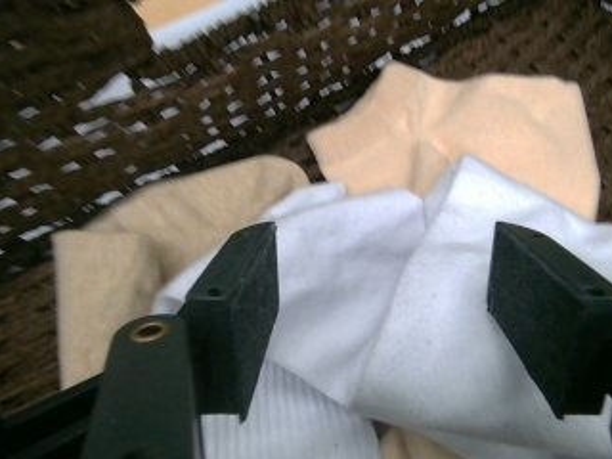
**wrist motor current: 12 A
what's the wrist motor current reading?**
12 A

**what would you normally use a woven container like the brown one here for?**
storing or carrying things

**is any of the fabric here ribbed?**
yes, some of the fabric has a ribbed texture.

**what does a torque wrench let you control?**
how tightly a bolt is turned

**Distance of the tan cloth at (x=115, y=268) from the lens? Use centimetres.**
16.2 centimeters.

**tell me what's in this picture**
a dark gripper is reaching over white, tan and peach pieces of fabric that look like socks, next to a brown woven surface.

